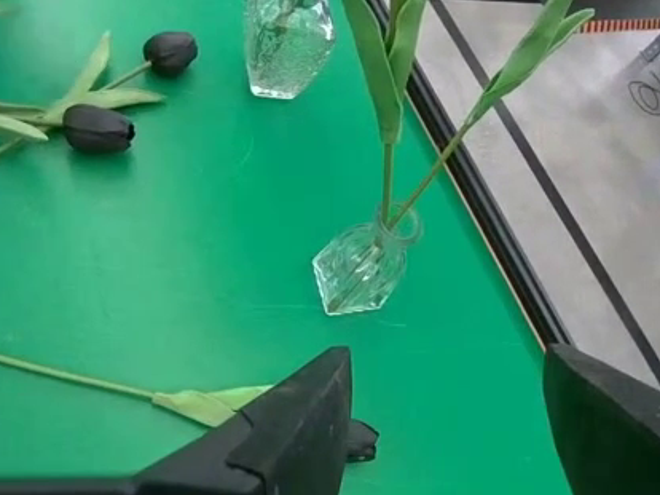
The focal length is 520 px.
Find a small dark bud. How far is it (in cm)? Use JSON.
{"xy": [96, 126], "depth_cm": 38.3}
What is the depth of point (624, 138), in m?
2.306
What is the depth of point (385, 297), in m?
0.440
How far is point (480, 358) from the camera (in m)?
0.484
